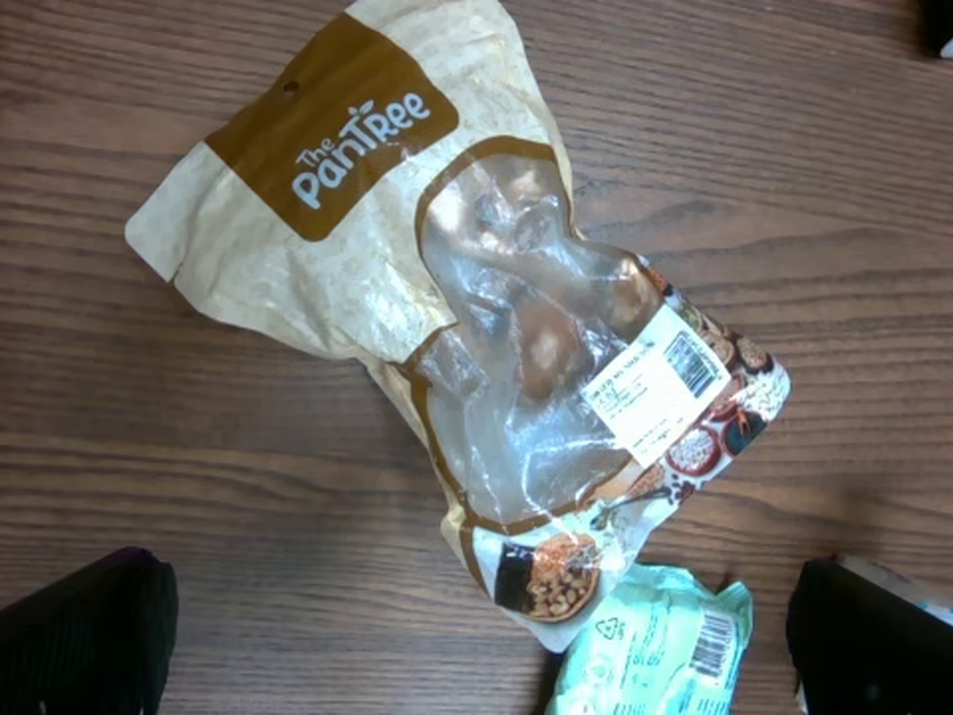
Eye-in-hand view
Would you say the snack bag seen at column 352, row 227 is left or right of the gripper? Reply in plain English.

In the photo, the snack bag seen at column 352, row 227 is found to the left of the gripper.

Along the approach direction, how far is the white barcode label seen at column 654, row 390 past the fingertips? Measure in centimeters. Reply in plain English.

Ignoring sideways offset, the white barcode label seen at column 654, row 390 is ahead of the fingertips along the gripper's pointing direction by 13.3 centimeters.

What translation, sideways and vertical only, points the jaws at the little green packet? Measure in centimeters. Reply in plain English.

Lining the jaws up with the little green packet requires a translation of 7.2 centimeters to the right and 14.8 centimeters down.

How far must I push the gripper forward so the fingertips line up with the little green packet? Measure in centimeters. Reply in plain English.

Along the gripper's pointing direction, the little green packet lies ahead of the fingertips by 10.8 centimeters.

Homework: in the wrist camera image, how far above or below the gripper axis is the snack bag seen at column 352, row 227? Measure in centimeters. Reply in plain English.

The up/down offset of the snack bag seen at column 352, row 227 from the tool axis, in the end effector's frame, is 2.1 centimeters up.

depth of the snack bag seen at column 352, row 227
Measure in centimeters. Reply in plain English.

The distance between the camera and the snack bag seen at column 352, row 227 comes out to 19.9 centimeters.

